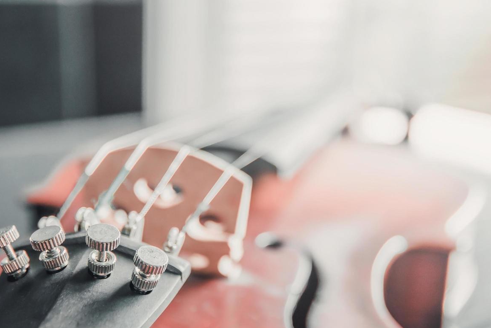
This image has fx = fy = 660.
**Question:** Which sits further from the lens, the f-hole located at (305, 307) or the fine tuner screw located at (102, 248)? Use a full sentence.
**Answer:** Of the fine tuner screw located at (102, 248) and the f-hole located at (305, 307), the more distant from the viewpoint is the f-hole.

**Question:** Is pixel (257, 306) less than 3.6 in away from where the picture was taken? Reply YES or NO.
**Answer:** NO.

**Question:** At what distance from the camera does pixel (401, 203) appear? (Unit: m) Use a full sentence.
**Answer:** The depth of pixel (401, 203) is 0.247 m.

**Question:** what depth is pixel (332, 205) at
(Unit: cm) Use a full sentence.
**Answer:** Pixel (332, 205) appears at a camera distance of 23.7 cm.

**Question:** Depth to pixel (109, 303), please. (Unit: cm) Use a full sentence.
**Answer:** From the lens, pixel (109, 303) is about 13.8 cm away.

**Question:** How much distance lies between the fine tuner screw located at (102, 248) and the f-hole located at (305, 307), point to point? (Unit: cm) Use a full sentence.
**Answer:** The estimated distance from the f-hole located at (305, 307) to the fine tuner screw located at (102, 248) is 6.5 cm.

